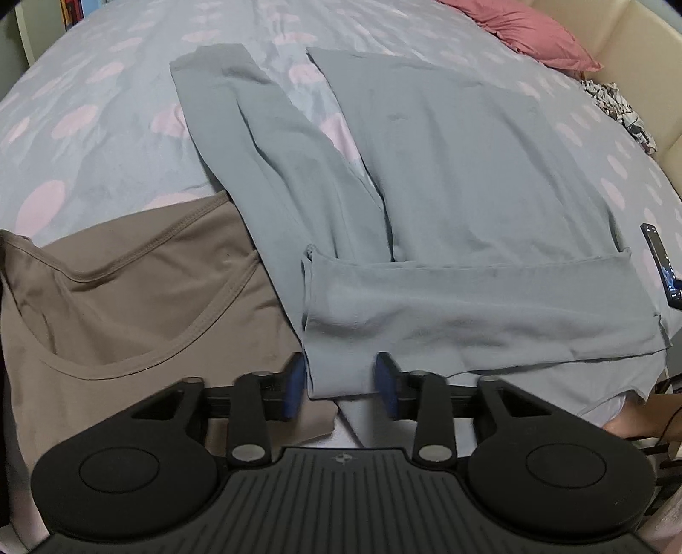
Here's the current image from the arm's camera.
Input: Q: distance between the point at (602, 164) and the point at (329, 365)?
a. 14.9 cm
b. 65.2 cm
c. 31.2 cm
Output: b. 65.2 cm
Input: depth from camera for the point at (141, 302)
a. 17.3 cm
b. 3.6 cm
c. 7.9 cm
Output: a. 17.3 cm
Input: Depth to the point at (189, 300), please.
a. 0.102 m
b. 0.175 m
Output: b. 0.175 m
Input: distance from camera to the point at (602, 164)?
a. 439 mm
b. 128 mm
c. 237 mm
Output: a. 439 mm
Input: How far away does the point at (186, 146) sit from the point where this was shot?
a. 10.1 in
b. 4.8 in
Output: a. 10.1 in
